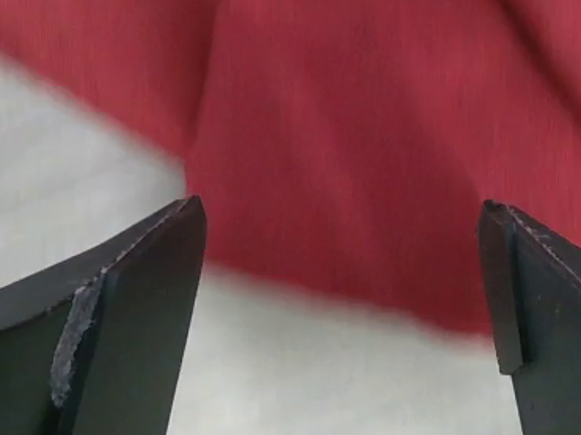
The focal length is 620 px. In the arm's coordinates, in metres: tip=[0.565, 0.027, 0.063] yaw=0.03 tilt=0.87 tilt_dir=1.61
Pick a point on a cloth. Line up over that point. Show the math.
Cloth: at (391, 0)
Going straight down, the gripper lands at: (345, 210)
Offset right in the image ≈ 0.013 m
Offset up in the image ≈ 0.060 m
Image right, in the arm's axes = (cos(yaw), sin(yaw)) = (cos(0.03), sin(0.03)) = (1.000, 0.030)
Image up, in the arm's axes = (-sin(yaw), cos(yaw)) = (-0.030, 1.000)
Move = offset right * image right + offset up * image up = 0.013 * (1.000, 0.030) + 0.060 * (-0.030, 1.000) = (0.011, 0.060) m
New position = tip + move = (0.565, 0.027) + (0.011, 0.060) = (0.576, 0.087) m
Distance to move = sqrt(0.011^2 + 0.060^2) = 0.061 m
Already lined up (within 0.02 m)? 0.061 >= 0.02, so no
